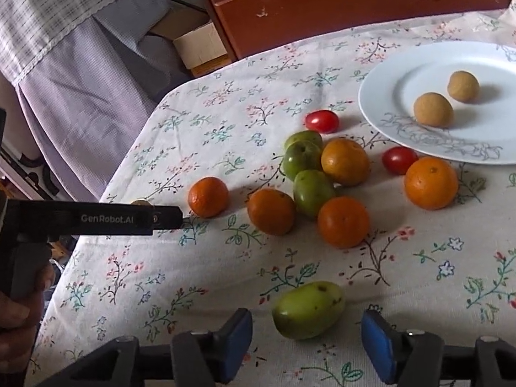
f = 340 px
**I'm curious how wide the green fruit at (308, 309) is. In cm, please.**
3 centimeters

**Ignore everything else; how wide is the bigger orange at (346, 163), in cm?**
4 centimeters

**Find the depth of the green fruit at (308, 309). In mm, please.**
144 millimeters

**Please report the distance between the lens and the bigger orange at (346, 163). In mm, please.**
220 millimeters

